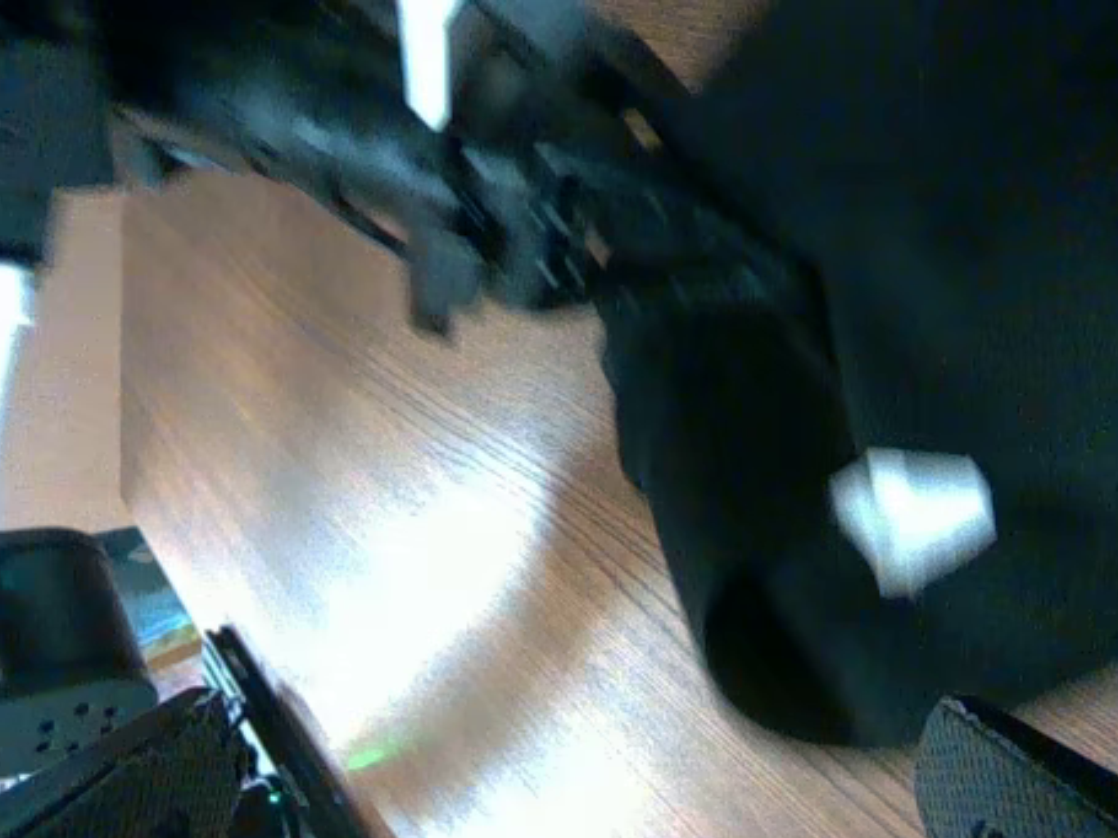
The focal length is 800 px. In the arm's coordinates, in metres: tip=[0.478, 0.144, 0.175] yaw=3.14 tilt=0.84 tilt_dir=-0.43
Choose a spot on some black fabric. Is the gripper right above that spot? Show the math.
Black fabric: pixel (974, 148)
Going straight down, the gripper lands at: (1044, 518)
Error right in the picture ≈ -0.022 m
Error up in the picture ≈ 0.101 m
Picture right, in the arm's axes = (cos(yaw), sin(yaw)) = (cos(3.14), sin(3.14)) = (-1.000, 0.002)
Picture up, in the arm's axes = (-sin(yaw), cos(yaw)) = (-0.002, -1.000)
Move = error right · picture right + error up · picture up = -0.022 · (-1.000, 0.002) + 0.101 · (-0.002, -1.000) = (0.022, -0.101) m
Target = tip + move = (0.478, 0.144) + (0.022, -0.101) = (0.500, 0.043) m
Length of the move = √(0.022² + (-0.101)²) = 0.103 m
Lined up (within 0.02 m)? 0.103 ≥ 0.02, so no
